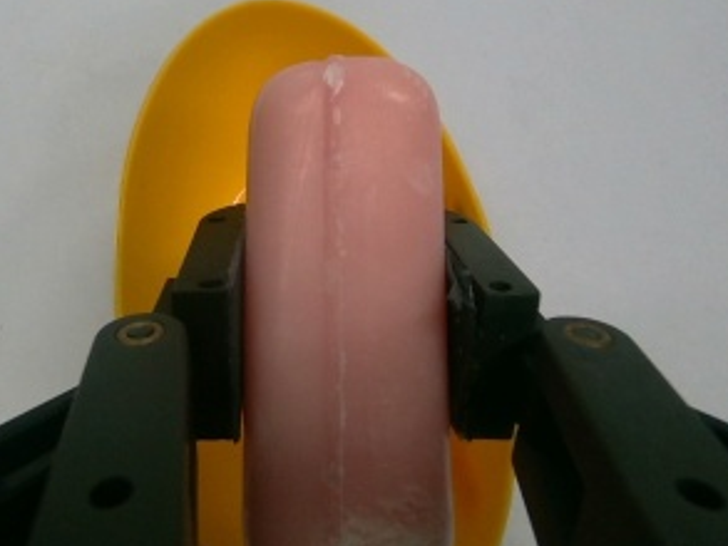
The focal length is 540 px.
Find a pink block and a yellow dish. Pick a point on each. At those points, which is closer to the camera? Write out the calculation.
Pink block: at (346, 490), depth ≈ 6.4 cm
Yellow dish: at (267, 33), depth ≈ 12.1 cm
Compare the depths: 6.4 < 12.1
Closer to the camera: pink block
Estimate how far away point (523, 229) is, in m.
0.162
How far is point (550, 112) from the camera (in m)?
0.171
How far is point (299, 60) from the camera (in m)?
0.125
